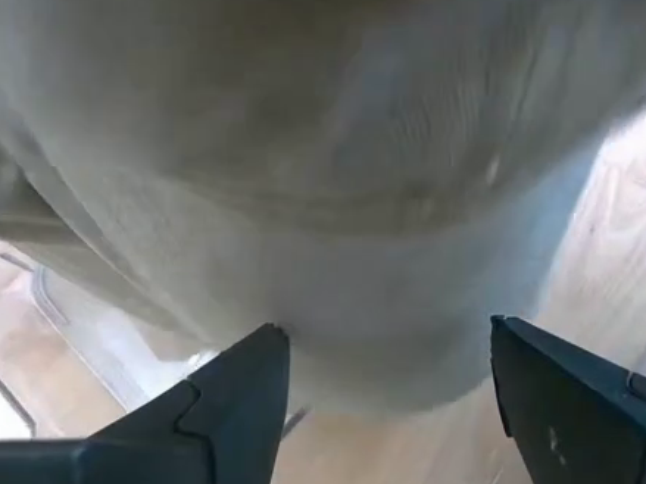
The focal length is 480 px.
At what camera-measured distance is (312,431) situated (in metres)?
0.217

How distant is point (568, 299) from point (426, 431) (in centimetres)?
10.3

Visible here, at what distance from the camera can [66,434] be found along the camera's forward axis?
215mm

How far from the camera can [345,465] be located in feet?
0.693

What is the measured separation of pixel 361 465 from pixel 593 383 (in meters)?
0.165

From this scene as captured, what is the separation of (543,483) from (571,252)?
0.657ft

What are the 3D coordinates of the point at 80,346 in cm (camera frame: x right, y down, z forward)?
(-11.6, 5.0, 23.0)

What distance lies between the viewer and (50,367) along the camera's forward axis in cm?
22.7

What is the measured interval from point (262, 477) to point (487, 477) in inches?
6.50

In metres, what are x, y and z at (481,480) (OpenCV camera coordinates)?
(0.072, 0.108, 0.209)

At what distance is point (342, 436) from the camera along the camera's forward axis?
0.216 m

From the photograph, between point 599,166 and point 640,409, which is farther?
point 599,166

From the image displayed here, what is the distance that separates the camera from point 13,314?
23.6 centimetres

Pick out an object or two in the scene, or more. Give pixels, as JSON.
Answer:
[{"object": "beige cloth", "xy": [381, 405]}]

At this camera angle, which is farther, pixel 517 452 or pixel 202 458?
pixel 517 452

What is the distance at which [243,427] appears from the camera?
73mm

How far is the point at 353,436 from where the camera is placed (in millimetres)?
216

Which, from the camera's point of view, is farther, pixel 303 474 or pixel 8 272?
pixel 8 272
